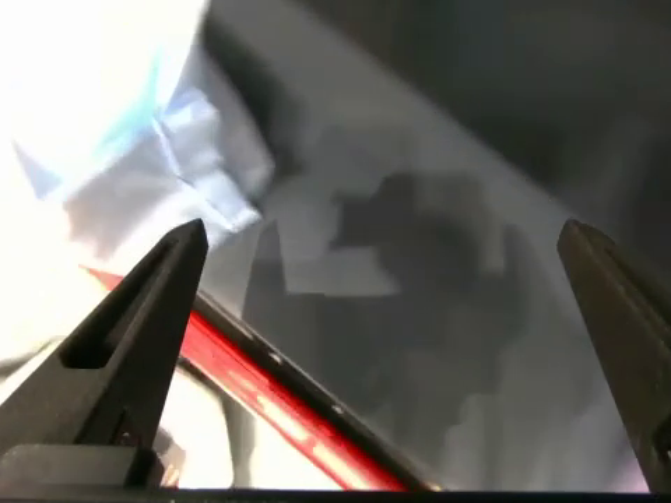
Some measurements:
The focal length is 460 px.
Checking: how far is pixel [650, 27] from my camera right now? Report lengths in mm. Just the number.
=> 232
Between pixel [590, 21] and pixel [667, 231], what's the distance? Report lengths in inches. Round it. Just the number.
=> 5
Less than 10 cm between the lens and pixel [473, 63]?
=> no
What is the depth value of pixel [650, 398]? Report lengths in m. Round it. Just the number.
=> 0.08
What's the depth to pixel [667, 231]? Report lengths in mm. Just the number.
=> 210
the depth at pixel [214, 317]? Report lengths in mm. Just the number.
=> 193
